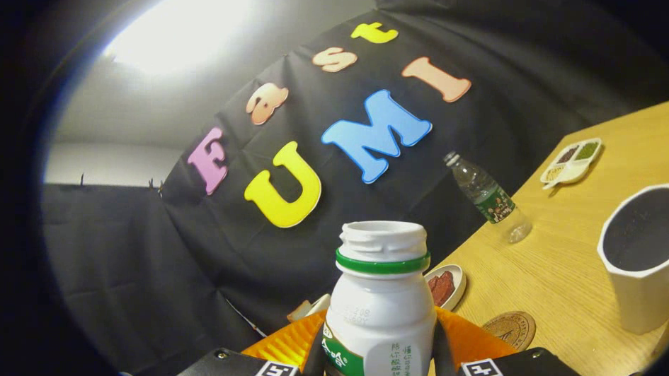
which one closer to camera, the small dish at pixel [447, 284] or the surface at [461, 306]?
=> The surface at [461, 306]
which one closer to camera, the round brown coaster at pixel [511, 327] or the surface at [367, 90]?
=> The round brown coaster at pixel [511, 327]
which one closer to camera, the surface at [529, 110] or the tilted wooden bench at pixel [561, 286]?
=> The tilted wooden bench at pixel [561, 286]
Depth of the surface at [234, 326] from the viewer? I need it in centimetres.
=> Roughly 71.1 centimetres
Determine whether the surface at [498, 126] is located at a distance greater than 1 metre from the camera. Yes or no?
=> No
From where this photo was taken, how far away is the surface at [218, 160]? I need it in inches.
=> Roughly 39.5 inches
